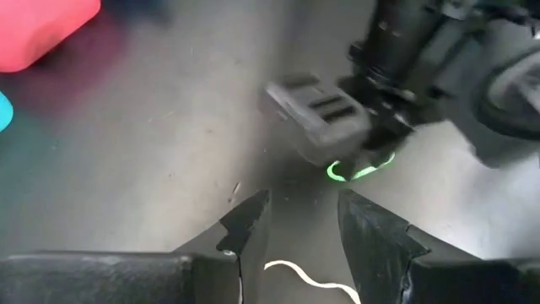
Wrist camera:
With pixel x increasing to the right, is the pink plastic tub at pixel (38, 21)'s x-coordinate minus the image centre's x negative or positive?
negative
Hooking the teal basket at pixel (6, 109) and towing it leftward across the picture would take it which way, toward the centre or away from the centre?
away from the centre
